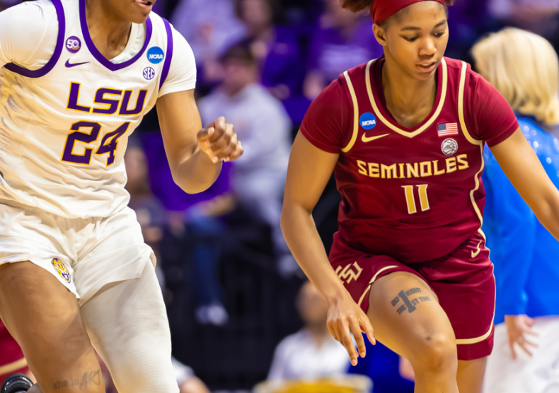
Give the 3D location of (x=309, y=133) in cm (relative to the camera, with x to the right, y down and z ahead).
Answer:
(11, -23, 688)

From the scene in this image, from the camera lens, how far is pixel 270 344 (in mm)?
13526

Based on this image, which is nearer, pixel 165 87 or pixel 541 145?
pixel 165 87

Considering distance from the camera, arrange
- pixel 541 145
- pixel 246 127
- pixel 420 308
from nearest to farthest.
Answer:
pixel 420 308 < pixel 541 145 < pixel 246 127

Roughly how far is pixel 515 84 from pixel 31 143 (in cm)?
280

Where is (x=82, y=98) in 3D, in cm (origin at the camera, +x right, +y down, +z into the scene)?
(-69, -34, 661)

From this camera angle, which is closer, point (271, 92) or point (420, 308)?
point (420, 308)

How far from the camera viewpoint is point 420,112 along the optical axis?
22.5 ft

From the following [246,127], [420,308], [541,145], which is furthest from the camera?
[246,127]

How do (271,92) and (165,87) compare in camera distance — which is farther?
(271,92)

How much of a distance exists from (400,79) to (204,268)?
6.69 m

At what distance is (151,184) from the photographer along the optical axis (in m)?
15.2

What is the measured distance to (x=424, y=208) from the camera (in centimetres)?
690

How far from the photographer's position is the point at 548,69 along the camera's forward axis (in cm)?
873

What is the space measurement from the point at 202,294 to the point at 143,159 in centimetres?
105

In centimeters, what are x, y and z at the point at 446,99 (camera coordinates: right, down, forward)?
(60, -35, 683)

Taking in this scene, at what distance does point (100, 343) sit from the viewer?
6.60 m

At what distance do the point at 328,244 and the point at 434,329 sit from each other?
7219 mm

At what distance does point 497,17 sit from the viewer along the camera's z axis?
1606cm

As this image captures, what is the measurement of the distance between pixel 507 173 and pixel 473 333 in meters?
0.60

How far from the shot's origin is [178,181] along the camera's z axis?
22.6 feet

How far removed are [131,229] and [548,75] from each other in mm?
2533

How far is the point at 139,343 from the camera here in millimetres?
6456
